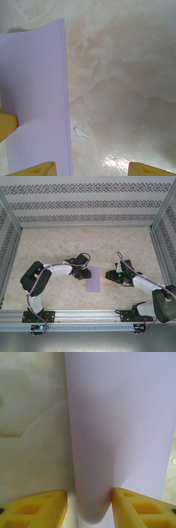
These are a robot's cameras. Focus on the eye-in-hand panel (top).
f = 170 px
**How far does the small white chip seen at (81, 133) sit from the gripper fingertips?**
5.2 cm

